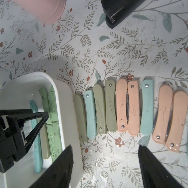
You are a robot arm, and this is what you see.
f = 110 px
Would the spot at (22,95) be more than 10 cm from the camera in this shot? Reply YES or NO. YES
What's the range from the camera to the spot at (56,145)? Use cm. about 26.6 cm
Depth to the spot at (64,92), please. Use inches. about 8.5 in
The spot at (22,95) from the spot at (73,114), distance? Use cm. about 15.2 cm
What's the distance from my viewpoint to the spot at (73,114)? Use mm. about 236 mm
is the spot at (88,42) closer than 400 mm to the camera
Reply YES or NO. YES
